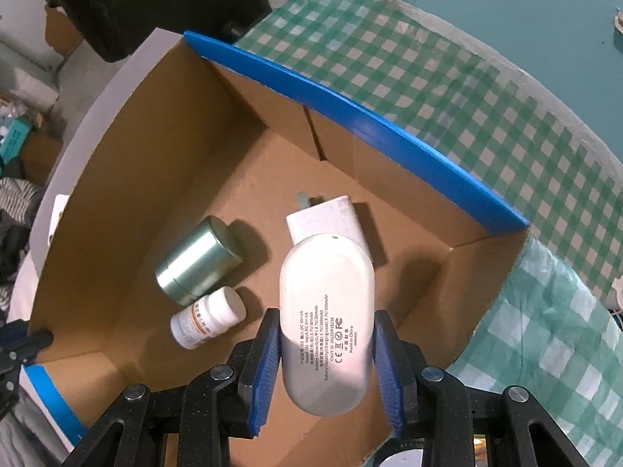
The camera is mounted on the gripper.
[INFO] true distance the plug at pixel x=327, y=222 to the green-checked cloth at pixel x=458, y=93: 555 mm
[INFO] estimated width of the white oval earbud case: 34 mm
